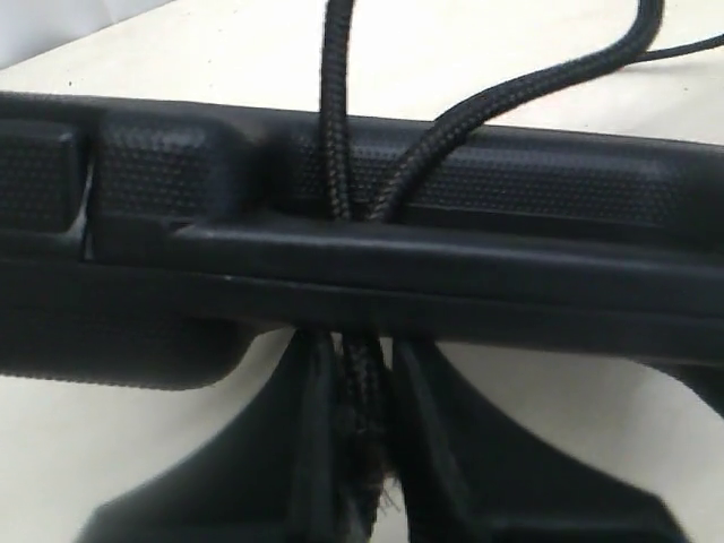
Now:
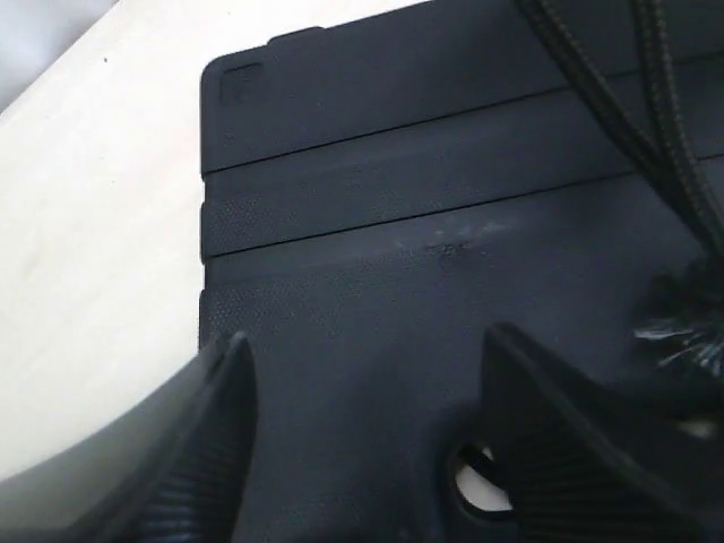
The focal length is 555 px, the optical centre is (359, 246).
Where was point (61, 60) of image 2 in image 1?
[17, 62]
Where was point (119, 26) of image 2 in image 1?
[90, 51]
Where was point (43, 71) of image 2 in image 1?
out of view
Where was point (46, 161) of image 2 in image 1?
out of view
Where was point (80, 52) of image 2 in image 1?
[41, 62]
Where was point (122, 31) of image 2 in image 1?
[92, 57]
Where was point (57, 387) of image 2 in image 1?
out of view
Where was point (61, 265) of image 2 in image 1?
out of view
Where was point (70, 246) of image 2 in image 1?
out of view
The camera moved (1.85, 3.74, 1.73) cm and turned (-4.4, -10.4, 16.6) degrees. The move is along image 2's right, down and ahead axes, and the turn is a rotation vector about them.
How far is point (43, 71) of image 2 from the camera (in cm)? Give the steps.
Match in image 1: out of view, so can't triangulate
Estimated depth ≈ 39.3 cm
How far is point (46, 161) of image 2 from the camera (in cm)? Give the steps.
Match in image 1: out of view, so can't triangulate
Estimated depth ≈ 37.1 cm
